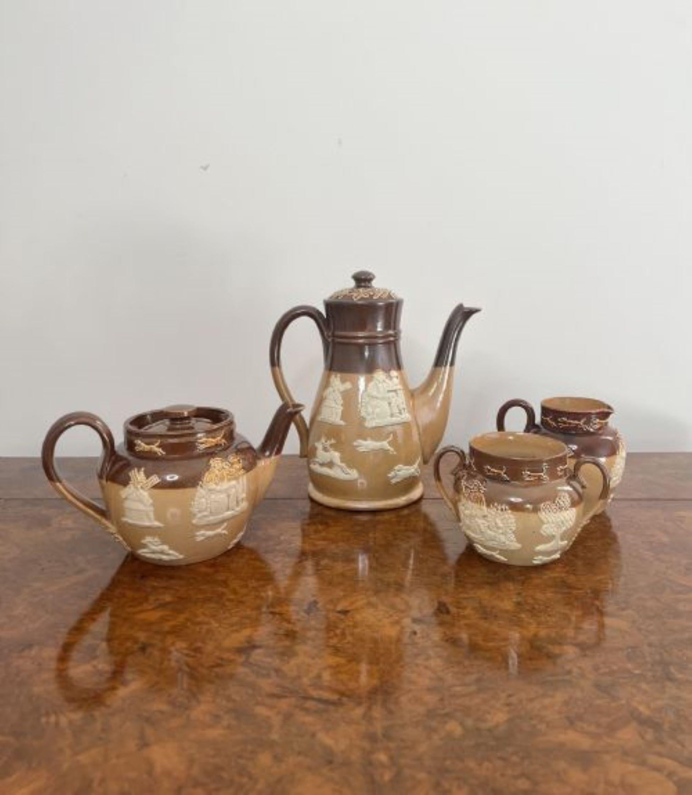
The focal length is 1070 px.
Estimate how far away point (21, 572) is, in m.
0.780
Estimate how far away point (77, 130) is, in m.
1.062
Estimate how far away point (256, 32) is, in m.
1.033
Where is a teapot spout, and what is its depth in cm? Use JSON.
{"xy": [440, 383], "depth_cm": 90.8}
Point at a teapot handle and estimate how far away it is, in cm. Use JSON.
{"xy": [277, 359], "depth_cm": 90.3}
